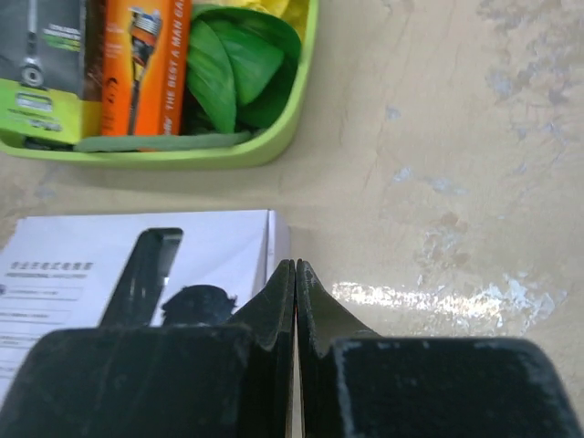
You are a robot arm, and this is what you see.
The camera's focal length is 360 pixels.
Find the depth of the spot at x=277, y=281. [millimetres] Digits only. 114
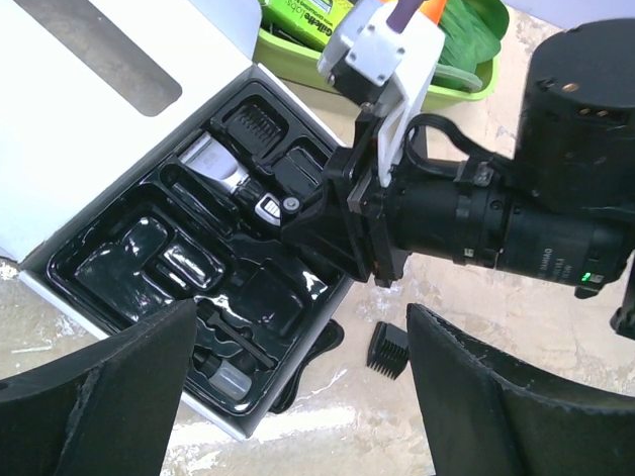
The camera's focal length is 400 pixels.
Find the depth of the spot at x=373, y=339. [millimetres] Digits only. 436
